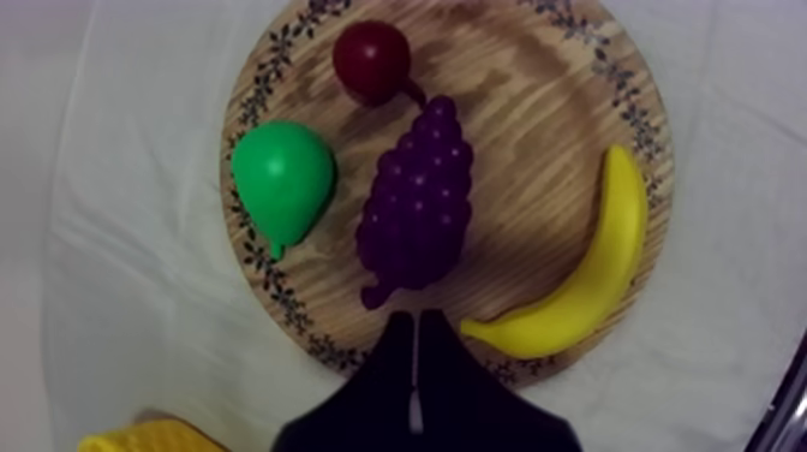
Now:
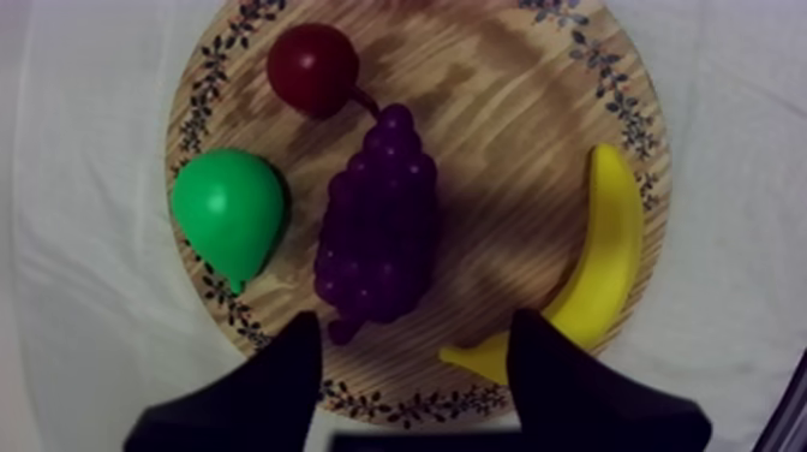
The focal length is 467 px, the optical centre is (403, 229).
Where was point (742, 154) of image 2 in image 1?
[739, 166]
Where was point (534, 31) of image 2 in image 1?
[563, 47]
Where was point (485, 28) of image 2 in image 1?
[522, 41]
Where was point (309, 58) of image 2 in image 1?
[372, 49]
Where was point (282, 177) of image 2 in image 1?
[333, 154]
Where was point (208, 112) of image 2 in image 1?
[269, 91]
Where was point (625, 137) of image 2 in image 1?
[635, 142]
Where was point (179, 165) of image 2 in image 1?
[236, 136]
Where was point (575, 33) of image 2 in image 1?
[598, 50]
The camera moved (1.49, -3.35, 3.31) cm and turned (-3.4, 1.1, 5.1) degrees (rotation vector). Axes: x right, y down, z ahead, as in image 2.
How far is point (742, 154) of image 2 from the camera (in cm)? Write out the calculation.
In image 1: (739, 166)
Lens distortion: too large to triangulate
Estimated depth ≈ 23.0 cm
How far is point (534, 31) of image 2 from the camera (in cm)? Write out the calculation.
In image 1: (563, 47)
Lens distortion: too large to triangulate
Estimated depth ≈ 23.7 cm
